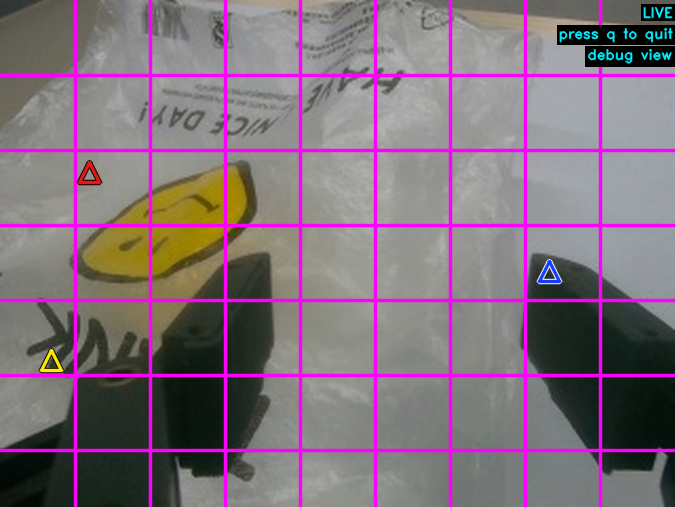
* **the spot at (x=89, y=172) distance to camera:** 31.5 centimeters
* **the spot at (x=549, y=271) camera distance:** 8.8 centimeters
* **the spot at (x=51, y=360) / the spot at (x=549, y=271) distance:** 22.1 centimeters
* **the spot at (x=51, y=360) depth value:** 21.7 centimeters
